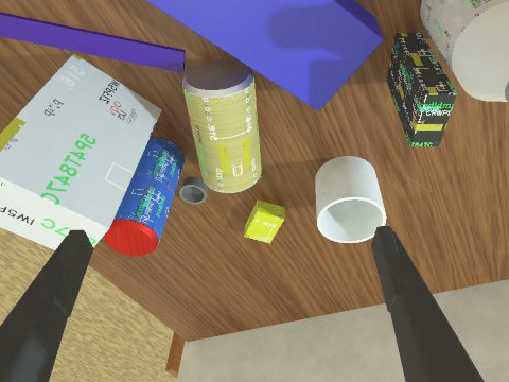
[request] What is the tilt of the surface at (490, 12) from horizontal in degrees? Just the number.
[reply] 90
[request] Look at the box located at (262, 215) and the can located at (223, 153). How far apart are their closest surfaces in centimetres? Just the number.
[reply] 7.1
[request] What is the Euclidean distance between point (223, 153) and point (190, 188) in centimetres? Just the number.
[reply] 13.8
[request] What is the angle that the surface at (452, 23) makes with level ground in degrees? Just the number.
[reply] 90
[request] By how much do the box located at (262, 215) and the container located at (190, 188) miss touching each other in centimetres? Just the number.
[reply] 6.5
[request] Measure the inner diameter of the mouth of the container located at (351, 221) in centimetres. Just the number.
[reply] 6.8
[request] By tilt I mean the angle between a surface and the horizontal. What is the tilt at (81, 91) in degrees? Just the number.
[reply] 90
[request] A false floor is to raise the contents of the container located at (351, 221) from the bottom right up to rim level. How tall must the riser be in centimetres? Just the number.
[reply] 6.5
